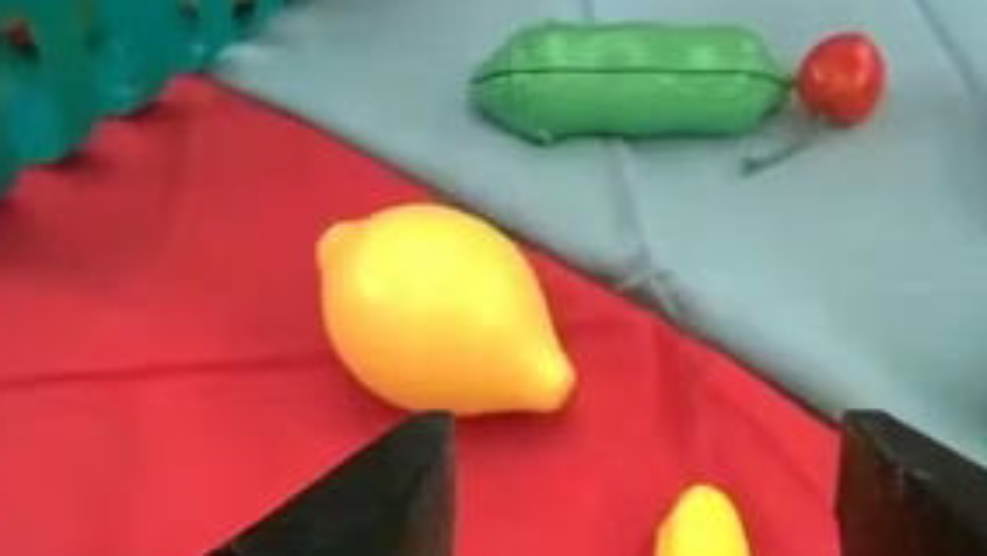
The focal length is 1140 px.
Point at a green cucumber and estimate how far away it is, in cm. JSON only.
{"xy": [638, 78], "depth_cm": 30.7}
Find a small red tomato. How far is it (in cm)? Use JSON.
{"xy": [841, 71], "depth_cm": 31.6}
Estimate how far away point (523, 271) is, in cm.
23.7
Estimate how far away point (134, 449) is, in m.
0.236
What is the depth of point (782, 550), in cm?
21.2
